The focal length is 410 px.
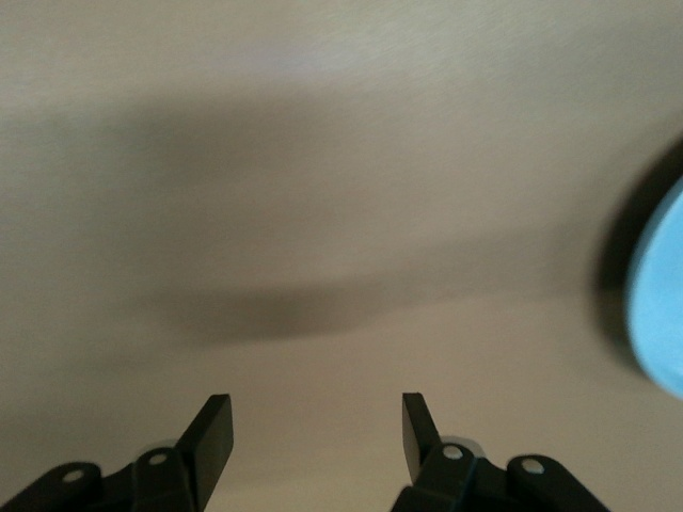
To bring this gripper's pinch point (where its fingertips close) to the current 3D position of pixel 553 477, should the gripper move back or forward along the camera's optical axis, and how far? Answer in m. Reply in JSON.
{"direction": "back", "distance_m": 0.066}

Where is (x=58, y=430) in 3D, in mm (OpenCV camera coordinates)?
(-186, 113, 267)

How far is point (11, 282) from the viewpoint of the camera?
0.23 meters

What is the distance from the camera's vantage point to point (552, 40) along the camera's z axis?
0.20 metres

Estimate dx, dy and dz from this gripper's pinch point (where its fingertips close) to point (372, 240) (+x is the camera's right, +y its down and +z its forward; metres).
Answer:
(0.027, -0.069, 0.066)

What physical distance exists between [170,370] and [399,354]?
143mm

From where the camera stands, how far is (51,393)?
0.838 ft

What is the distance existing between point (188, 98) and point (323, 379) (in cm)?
17.9

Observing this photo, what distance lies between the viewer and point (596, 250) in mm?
241

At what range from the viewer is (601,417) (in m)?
0.29

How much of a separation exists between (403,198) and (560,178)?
0.09 metres

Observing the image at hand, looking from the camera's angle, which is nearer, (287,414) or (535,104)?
(535,104)

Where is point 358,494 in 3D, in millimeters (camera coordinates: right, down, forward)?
(11, 178, 308)

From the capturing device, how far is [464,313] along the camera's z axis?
252 mm

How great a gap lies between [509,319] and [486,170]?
0.318 feet

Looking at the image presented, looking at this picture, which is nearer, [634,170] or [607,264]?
[634,170]

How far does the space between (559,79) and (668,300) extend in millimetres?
155

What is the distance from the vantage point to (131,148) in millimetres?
203

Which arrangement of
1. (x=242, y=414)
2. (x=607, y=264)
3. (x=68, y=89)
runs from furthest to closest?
(x=242, y=414), (x=607, y=264), (x=68, y=89)

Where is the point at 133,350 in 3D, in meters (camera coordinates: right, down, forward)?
(-0.127, 0.056, 0.247)

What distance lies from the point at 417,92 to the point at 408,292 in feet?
0.36

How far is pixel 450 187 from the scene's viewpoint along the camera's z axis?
221 millimetres

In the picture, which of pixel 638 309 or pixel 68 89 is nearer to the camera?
pixel 68 89

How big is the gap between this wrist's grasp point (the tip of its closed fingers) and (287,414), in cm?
12.2

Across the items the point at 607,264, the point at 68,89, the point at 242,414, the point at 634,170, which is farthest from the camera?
the point at 242,414

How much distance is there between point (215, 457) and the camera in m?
0.13

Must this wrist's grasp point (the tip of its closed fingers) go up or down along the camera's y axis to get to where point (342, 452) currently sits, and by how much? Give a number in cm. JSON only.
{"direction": "down", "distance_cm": 7.8}
